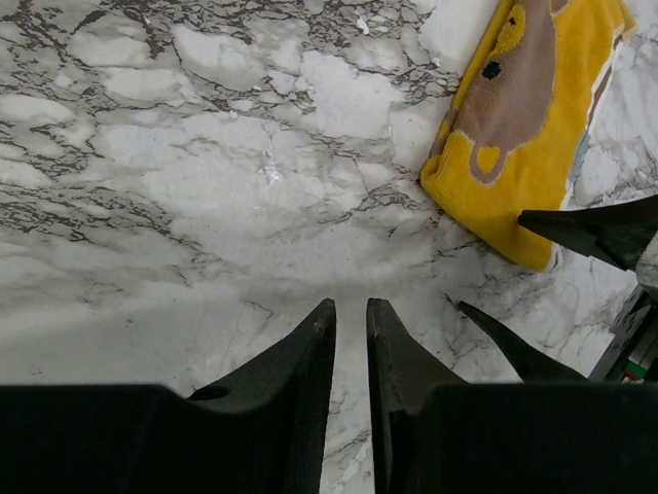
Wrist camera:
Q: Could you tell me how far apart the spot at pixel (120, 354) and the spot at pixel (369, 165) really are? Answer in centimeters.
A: 15.0 centimeters.
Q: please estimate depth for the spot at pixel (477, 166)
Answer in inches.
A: 10.5 inches.
